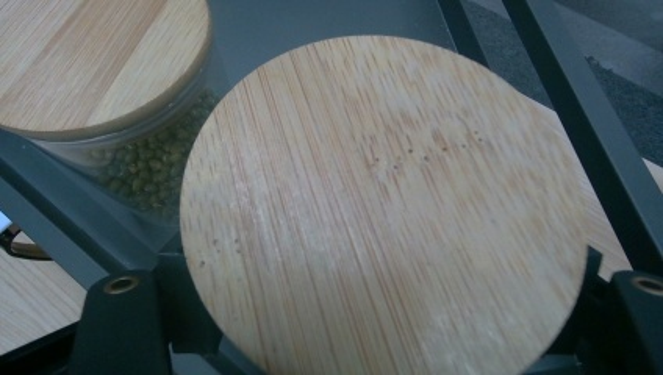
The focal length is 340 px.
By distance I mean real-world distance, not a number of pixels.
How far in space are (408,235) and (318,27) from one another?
0.194m

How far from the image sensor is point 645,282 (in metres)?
0.069

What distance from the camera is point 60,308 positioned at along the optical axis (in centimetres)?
25.3

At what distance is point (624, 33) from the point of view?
1.221 metres

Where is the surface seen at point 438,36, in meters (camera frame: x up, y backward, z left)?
(0.097, -0.218, -0.069)

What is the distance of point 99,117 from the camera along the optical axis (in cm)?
8.5

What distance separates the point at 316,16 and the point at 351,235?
200 millimetres

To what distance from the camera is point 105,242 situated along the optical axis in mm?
153

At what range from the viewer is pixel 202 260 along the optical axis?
6.1 cm

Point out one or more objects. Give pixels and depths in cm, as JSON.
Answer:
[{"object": "green bean jar", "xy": [133, 164], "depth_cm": 10.6}]

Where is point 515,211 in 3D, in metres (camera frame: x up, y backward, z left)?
(-0.004, -0.062, -0.033)

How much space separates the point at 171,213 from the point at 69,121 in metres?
0.064

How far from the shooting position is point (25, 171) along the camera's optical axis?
166 mm

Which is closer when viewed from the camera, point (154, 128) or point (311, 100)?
point (311, 100)

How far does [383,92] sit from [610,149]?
0.363 ft

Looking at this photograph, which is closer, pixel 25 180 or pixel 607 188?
pixel 607 188

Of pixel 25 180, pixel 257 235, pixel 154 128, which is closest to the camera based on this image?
pixel 257 235

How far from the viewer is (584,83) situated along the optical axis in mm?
134
